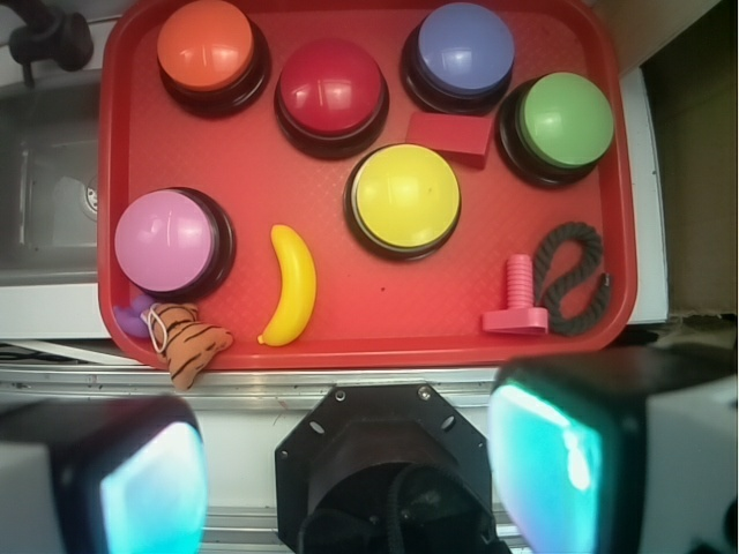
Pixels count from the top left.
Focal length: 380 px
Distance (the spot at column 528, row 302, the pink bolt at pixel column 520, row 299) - 0.6 centimeters
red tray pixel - column 370, row 301
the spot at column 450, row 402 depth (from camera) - 28.2 centimeters
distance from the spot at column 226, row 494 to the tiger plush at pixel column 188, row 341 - 12.6 centimeters
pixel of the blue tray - no blue tray in this image
